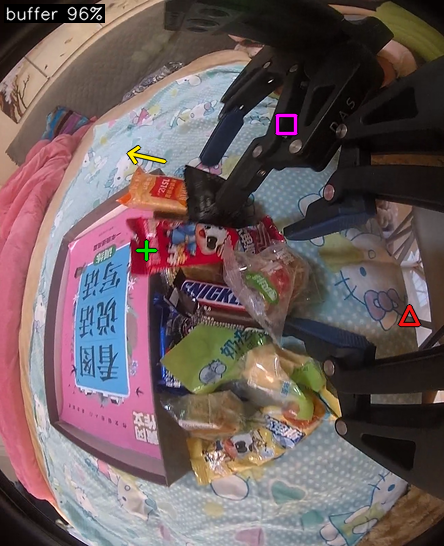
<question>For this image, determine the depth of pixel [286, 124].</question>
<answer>~85 millimetres</answer>
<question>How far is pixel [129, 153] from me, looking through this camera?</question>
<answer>~317 millimetres</answer>
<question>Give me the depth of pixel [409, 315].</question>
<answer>~124 millimetres</answer>
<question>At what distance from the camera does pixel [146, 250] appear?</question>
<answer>~112 millimetres</answer>
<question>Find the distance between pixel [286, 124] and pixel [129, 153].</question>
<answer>~362 millimetres</answer>
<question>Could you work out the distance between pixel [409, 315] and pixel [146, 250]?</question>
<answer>~197 millimetres</answer>
